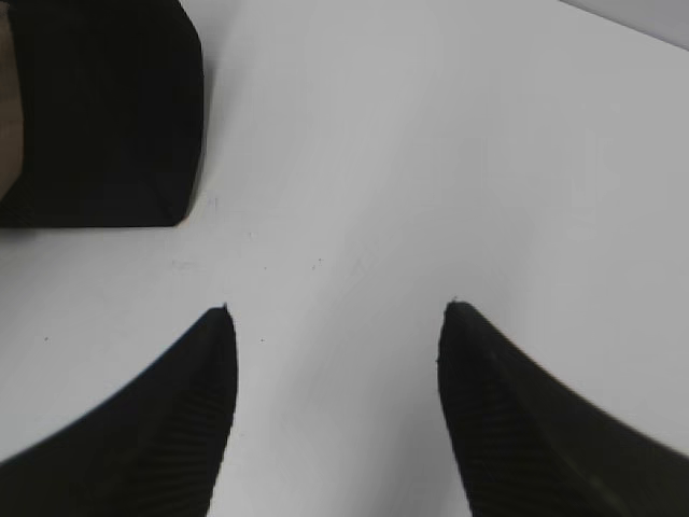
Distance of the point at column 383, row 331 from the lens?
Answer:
I'd estimate 40.2 cm.
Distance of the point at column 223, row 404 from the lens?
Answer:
I'd estimate 10.7 cm.
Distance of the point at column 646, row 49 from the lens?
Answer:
I'd estimate 47.5 cm.
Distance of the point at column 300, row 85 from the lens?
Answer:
I'd estimate 44.9 cm.
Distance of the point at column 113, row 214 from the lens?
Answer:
I'd estimate 38.3 cm.
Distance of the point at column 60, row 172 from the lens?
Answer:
I'd estimate 33.6 cm.
